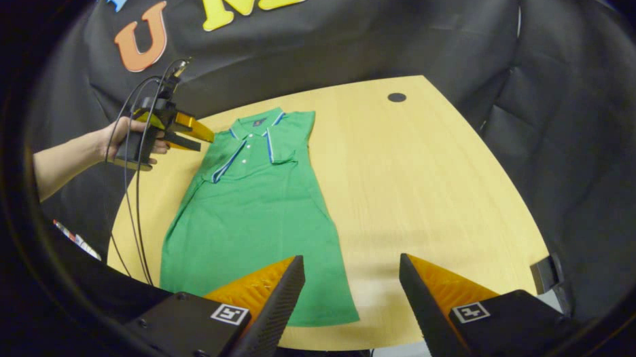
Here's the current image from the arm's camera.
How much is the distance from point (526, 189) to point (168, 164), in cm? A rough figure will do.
about 130 cm
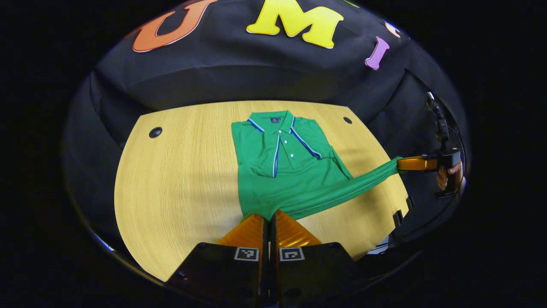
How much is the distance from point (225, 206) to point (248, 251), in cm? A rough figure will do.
about 21 cm
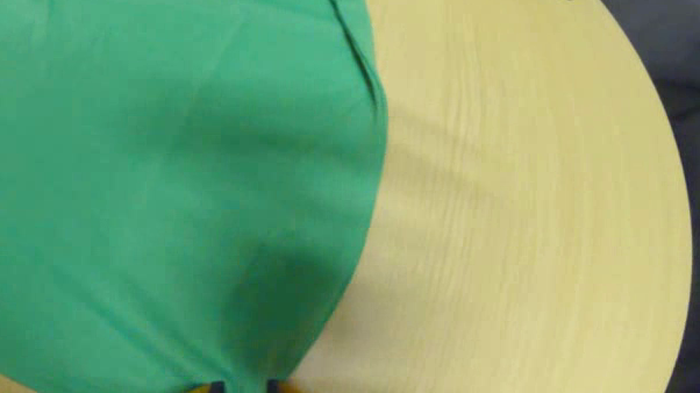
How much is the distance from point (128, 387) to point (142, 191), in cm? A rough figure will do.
about 9 cm
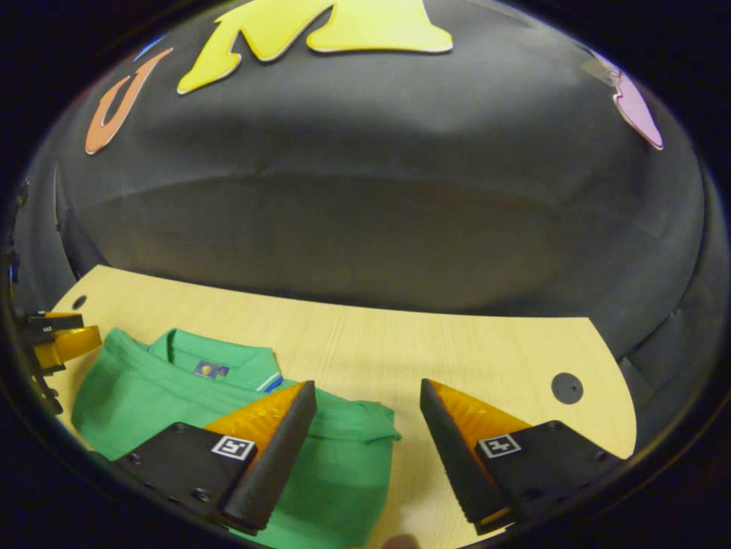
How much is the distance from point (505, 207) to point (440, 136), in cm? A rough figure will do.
about 11 cm
